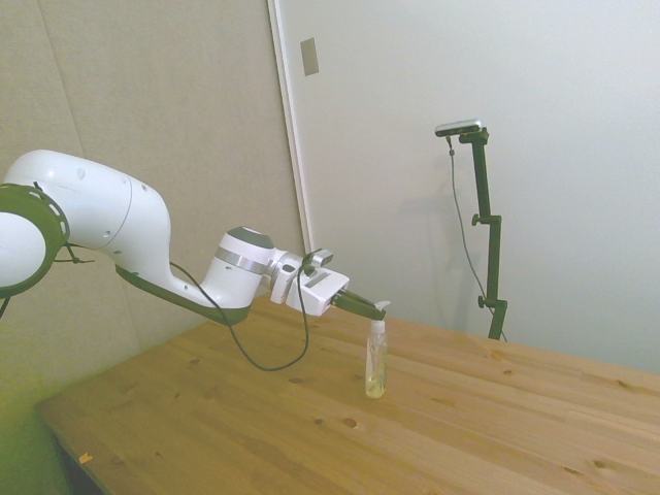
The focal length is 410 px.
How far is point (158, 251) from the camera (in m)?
0.582
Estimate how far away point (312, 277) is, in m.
0.815
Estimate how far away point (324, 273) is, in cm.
86.7
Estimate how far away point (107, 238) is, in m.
0.531
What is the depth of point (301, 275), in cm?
76.7
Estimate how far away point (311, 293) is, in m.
0.716
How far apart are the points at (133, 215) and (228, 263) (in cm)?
20.9
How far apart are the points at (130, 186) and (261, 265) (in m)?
0.266
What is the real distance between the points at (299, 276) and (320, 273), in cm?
10.6
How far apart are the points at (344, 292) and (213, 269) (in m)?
0.254
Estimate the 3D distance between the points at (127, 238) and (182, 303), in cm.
15.6
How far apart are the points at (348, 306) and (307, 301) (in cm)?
9.9
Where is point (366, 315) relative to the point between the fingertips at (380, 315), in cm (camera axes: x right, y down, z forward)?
-2.6, -0.1, -0.5
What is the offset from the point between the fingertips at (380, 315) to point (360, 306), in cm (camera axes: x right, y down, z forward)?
-3.8, -1.7, -0.7
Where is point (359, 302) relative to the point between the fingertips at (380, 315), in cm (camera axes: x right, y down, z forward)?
-4.0, -2.4, -0.5
